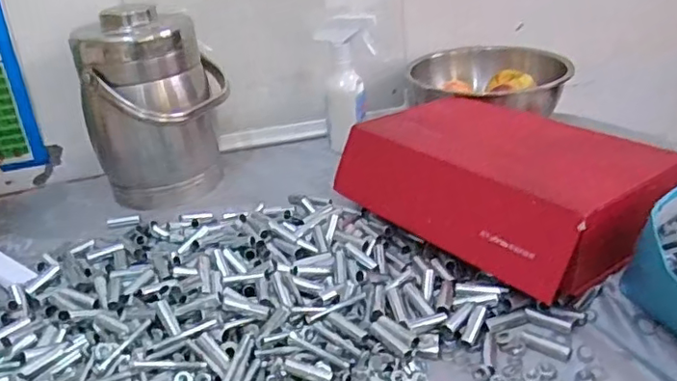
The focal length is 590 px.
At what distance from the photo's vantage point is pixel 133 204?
2.560ft

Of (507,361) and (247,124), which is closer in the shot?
(507,361)

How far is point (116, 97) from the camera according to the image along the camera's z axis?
67.8cm

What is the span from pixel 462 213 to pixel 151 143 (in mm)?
392

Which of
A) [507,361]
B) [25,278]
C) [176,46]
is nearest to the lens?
[507,361]

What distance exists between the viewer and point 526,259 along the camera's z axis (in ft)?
1.674

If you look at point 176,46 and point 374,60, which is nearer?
point 176,46

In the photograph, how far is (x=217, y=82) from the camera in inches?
30.70

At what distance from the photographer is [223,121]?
0.933m

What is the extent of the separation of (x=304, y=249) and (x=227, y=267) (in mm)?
83

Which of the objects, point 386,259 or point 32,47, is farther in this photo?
point 32,47

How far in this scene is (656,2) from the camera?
47.02 inches

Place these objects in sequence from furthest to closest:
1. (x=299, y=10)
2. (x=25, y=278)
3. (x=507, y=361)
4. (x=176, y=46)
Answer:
(x=299, y=10) → (x=176, y=46) → (x=25, y=278) → (x=507, y=361)

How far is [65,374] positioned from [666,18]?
4.048 feet

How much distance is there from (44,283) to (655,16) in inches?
47.44

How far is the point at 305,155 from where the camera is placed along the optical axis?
0.851 m

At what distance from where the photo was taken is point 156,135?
72.5cm

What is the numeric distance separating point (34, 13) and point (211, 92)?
26.3 cm

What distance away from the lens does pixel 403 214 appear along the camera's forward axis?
24.90 inches

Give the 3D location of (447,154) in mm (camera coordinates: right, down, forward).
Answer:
(113, -37, 618)

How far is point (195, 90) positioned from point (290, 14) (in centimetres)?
24.1

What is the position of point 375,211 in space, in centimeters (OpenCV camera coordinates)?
(4.1, 2.4, 66.0)

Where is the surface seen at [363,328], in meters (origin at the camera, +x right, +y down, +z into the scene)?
(0.020, 0.112, 0.478)
